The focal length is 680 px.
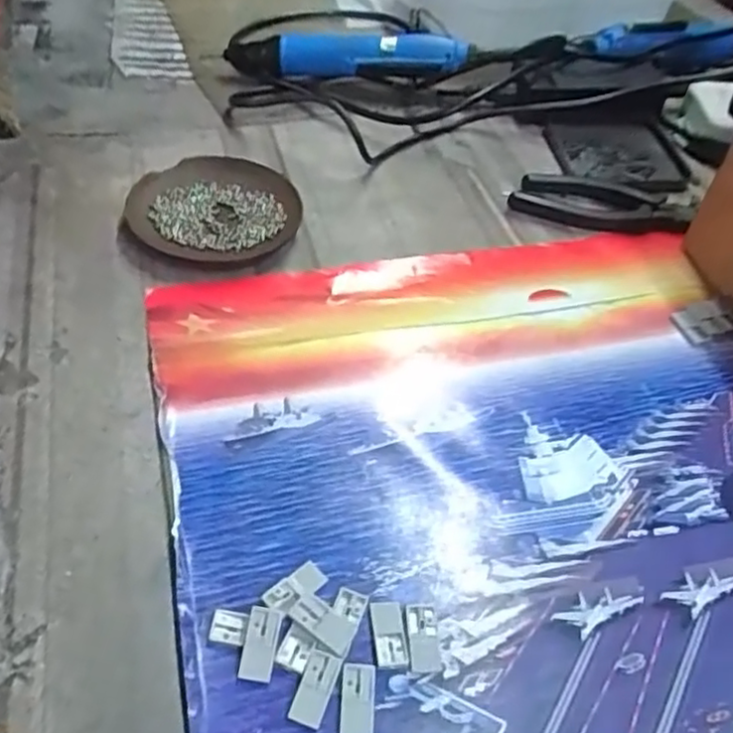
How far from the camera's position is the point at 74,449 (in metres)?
0.348

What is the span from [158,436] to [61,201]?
0.224m

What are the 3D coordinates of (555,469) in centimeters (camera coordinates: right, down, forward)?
(10.1, 5.5, 36.6)

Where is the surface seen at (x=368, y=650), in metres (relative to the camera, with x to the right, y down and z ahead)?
(0.001, 0.121, 0.291)

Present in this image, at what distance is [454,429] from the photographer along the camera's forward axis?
37.9 cm

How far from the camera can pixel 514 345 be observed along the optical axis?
424mm

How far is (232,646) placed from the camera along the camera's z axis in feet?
0.937

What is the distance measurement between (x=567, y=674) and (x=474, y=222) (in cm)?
32.1

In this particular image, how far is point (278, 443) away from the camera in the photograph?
14.15 inches

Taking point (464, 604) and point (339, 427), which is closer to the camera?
point (464, 604)

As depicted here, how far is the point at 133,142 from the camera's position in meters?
0.543

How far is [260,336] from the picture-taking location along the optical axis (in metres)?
0.406

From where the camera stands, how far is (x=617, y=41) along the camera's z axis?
0.647m

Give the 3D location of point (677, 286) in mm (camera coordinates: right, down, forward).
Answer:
(213, -55, 468)

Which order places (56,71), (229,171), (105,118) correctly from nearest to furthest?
(229,171) → (105,118) → (56,71)

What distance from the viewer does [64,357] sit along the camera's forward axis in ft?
1.263

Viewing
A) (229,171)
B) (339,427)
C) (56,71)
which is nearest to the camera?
(339,427)

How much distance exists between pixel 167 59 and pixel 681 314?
50.6 cm

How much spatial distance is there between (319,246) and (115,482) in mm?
219

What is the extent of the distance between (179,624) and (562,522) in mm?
189

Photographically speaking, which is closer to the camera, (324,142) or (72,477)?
(72,477)

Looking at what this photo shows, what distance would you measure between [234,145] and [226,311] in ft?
0.599
